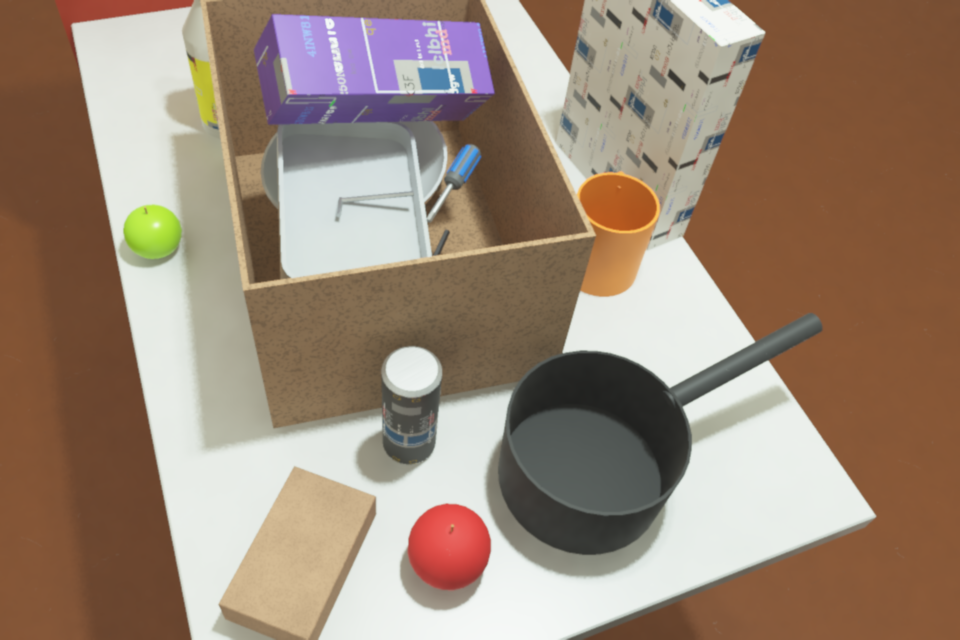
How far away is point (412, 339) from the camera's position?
79.4 cm

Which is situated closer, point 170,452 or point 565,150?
point 170,452

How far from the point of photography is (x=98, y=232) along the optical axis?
179.0 cm

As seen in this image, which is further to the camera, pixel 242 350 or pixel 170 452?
pixel 242 350

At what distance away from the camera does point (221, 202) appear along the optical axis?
3.371 feet

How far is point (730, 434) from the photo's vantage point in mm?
893

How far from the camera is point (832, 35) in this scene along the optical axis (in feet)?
8.05

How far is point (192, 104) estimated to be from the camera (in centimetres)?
112.7

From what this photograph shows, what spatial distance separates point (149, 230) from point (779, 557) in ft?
2.40

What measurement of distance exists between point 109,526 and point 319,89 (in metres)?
0.96

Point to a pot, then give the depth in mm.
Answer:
(608, 441), 871 mm

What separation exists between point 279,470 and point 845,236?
1579 millimetres

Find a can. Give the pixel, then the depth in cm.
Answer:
(410, 404), 74.6 cm

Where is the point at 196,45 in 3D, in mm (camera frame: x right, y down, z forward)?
(-325, -315, 983)

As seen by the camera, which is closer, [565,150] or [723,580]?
[723,580]

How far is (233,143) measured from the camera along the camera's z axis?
105.5 centimetres

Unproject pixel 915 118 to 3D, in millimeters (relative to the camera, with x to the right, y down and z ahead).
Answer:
(1147, -531, 2256)

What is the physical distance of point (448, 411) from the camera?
2.890ft

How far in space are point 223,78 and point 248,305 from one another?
15.86 inches
